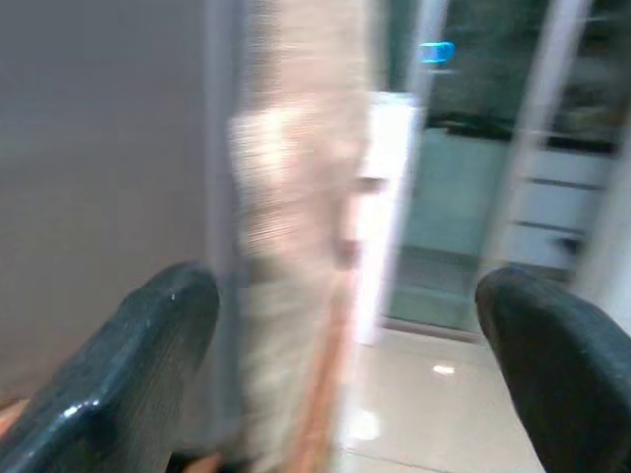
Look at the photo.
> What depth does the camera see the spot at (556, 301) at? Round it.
approximately 8 centimetres
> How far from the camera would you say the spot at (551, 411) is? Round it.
approximately 7 centimetres
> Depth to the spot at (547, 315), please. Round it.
approximately 8 centimetres
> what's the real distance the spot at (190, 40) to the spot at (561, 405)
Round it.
approximately 20 centimetres
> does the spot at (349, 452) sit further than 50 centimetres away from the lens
yep
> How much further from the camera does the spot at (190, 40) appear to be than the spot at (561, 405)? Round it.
approximately 13 centimetres
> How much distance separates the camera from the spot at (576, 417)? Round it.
approximately 6 centimetres
